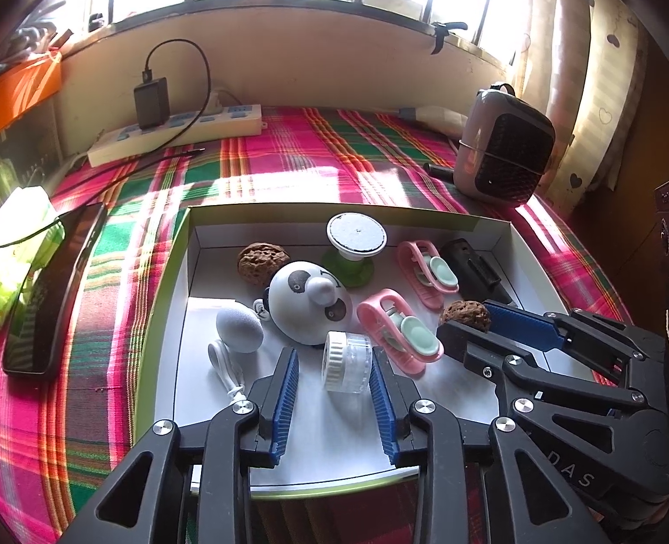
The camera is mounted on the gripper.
The point at (396, 179) lies at roughly 27 centimeters from the camera.
The depth of the point at (323, 207) is 16 centimeters.
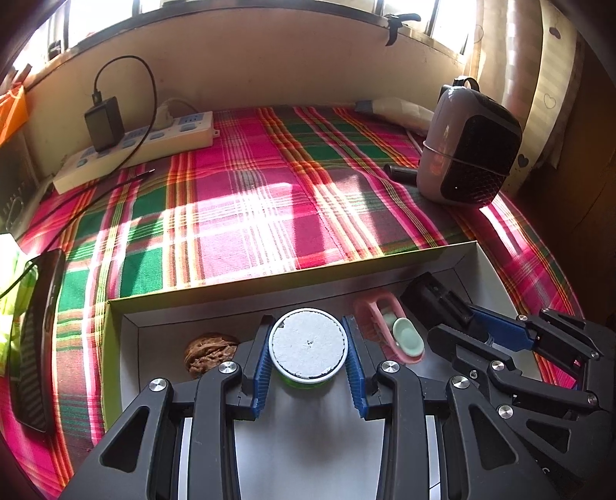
The point at (459, 263) lies at roughly 17 centimeters from the camera.
The depth of the point at (190, 199) is 19 centimeters.
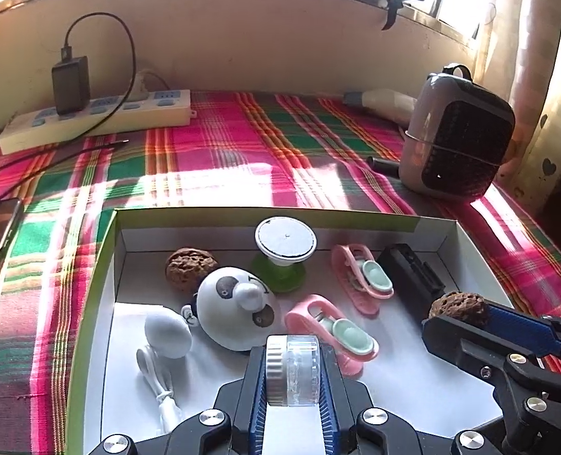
The point at (377, 201) lies at roughly 29 centimeters from the camera.
The depth of the point at (37, 156) is 28 centimeters.
